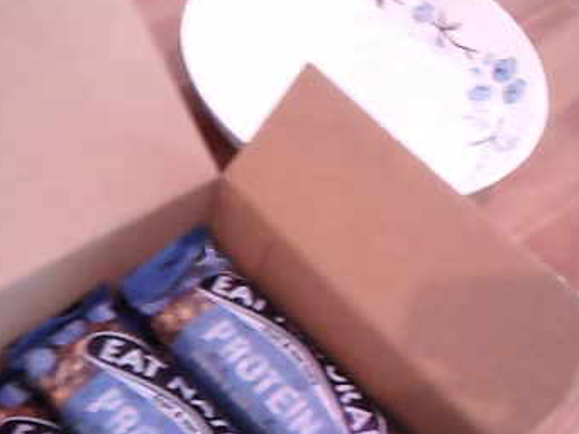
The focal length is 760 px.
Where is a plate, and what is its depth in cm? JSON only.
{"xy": [417, 44], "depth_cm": 45.2}
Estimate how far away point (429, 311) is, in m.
0.246
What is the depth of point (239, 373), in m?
0.267
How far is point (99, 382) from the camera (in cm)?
25.9
